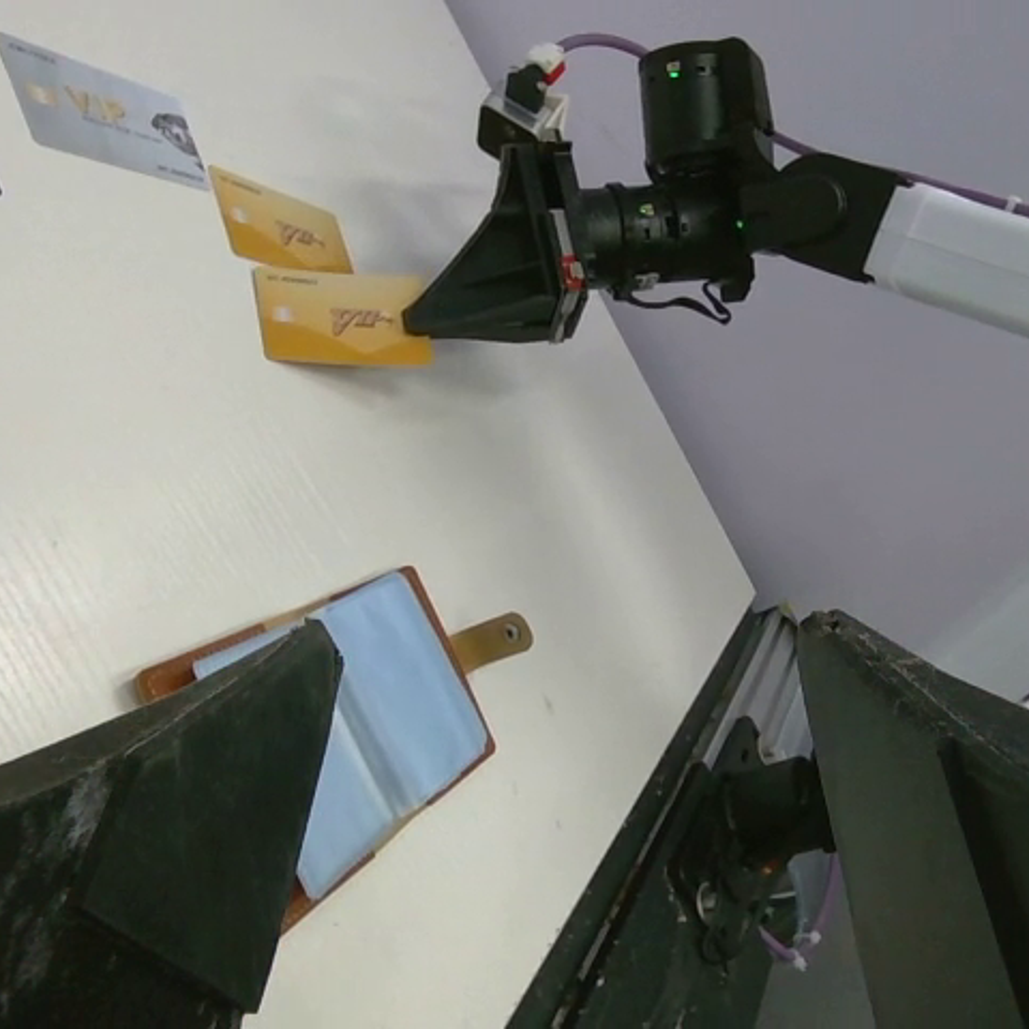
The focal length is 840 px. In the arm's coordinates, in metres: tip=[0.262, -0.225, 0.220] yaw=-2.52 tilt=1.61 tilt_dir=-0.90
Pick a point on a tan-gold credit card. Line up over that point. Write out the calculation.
Tan-gold credit card: pixel (277, 230)
Where the gripper would land: (25, 887)
Gap right in the picture: about -0.027 m, ignoring height (the point only appears right of the landing spot because of the viewpoint)
Gap up in the picture: about 0.337 m
Picture right, in the arm's axes = (cos(yaw), sin(yaw)) = (cos(-2.52), sin(-2.52)) = (-0.813, -0.582)
Picture up, in the arm's axes = (-sin(yaw), cos(yaw)) = (0.582, -0.813)
Move = gap right * picture right + gap up * picture up = -0.027 * (-0.813, -0.582) + 0.337 * (0.582, -0.813) = (0.218, -0.258) m
New position = tip + move = (0.262, -0.225) + (0.218, -0.258) = (0.480, -0.483) m
Length of the move = sqrt(0.218^2 + (-0.258)^2) = 0.338 m
Lined up before the move (within 0.02 m)? 0.338 >= 0.02, so no
